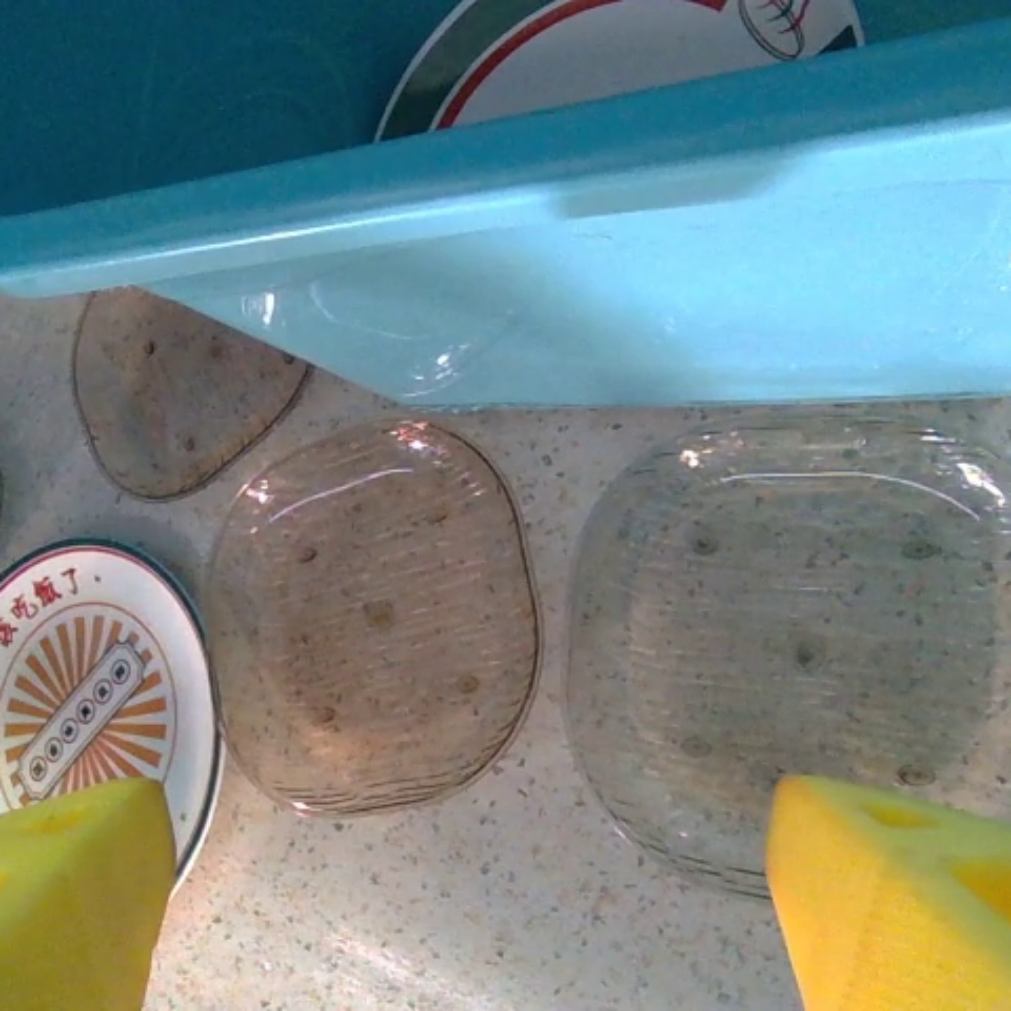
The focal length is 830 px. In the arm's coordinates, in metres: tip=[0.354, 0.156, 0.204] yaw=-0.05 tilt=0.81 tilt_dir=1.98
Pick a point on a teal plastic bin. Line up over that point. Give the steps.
Teal plastic bin: at (885, 220)
Spot straight below the gripper: (722, 756)
Gap right in the image ~ 0.055 m
Gap up in the image ~ 0.091 m
Image right, in the arm's axes = (cos(yaw), sin(yaw)) = (cos(-0.05), sin(-0.05)) = (0.999, -0.050)
Image up, in the arm's axes = (-sin(yaw), cos(yaw)) = (0.050, 0.999)
Move = gap right * image right + gap up * image up = 0.055 * (0.999, -0.050) + 0.091 * (0.050, 0.999) = (0.059, 0.088) m
Target = tip + move = (0.354, 0.156) + (0.059, 0.088) = (0.413, 0.244) m
Distance to move = sqrt(0.059**2 + 0.088**2) = 0.106 m
Already lined up (within 0.02 m)? 0.106 >= 0.02, so no
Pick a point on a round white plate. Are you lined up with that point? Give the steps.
Round white plate: at (76, 683)
Spot straight below the gripper: (722, 756)
Gap right in the image ~ -0.294 m
Gap up in the image ~ 0.030 m
Image right, in the arm's axes = (cos(yaw), sin(yaw)) = (cos(-0.05), sin(-0.05)) = (0.999, -0.050)
Image up, in the arm's axes = (-sin(yaw), cos(yaw)) = (0.050, 0.999)
Move = gap right * image right + gap up * image up = -0.294 * (0.999, -0.050) + 0.030 * (0.050, 0.999) = (-0.292, 0.045) m
Target = tip + move = (0.354, 0.156) + (-0.292, 0.045) = (0.062, 0.201) m
Distance to move = sqrt((-0.292)**2 + 0.045**2) = 0.295 m
Lined up (within 0.02 m)? 0.295 >= 0.02, so no
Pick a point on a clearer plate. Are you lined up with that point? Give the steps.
Clearer plate: at (371, 611)
Spot straight below the gripper: (722, 756)
Gap right in the image ~ -0.130 m
Gap up in the image ~ 0.055 m
Image right, in the arm's axes = (cos(yaw), sin(yaw)) = (cos(-0.05), sin(-0.05)) = (0.999, -0.050)
Image up, in the arm's axes = (-sin(yaw), cos(yaw)) = (0.050, 0.999)
Move = gap right * image right + gap up * image up = -0.130 * (0.999, -0.050) + 0.055 * (0.050, 0.999) = (-0.127, 0.061) m
Target = tip + move = (0.354, 0.156) + (-0.127, 0.061) = (0.227, 0.217) m
Distance to move = sqrt((-0.127)**2 + 0.061**2) = 0.141 m
Lined up (within 0.02 m)? 0.141 >= 0.02, so no
